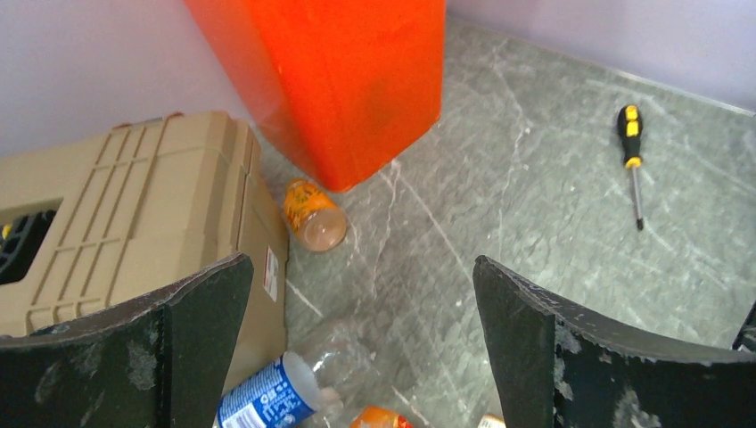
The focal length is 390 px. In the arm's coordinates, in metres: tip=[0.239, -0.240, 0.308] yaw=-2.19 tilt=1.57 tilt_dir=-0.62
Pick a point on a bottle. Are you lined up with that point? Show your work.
Bottle: at (316, 218)
Spot straight below the gripper: (413, 420)
Error right in the picture ≈ -0.100 m
Error up in the picture ≈ 0.204 m
Picture right, in the arm's axes = (cos(yaw), sin(yaw)) = (cos(-2.19), sin(-2.19)) = (-0.580, -0.814)
Picture up, in the arm's axes = (-sin(yaw), cos(yaw)) = (0.814, -0.580)
Move = error right × picture right + error up × picture up = -0.100 × (-0.580, -0.814) + 0.204 × (0.814, -0.580) = (0.224, -0.037) m
New position = tip + move = (0.239, -0.240) + (0.224, -0.037) = (0.463, -0.277) m
Distance to move = √(0.224² + (-0.037)²) = 0.227 m
Lined up (within 0.02 m)? 0.227 ≥ 0.02, so no
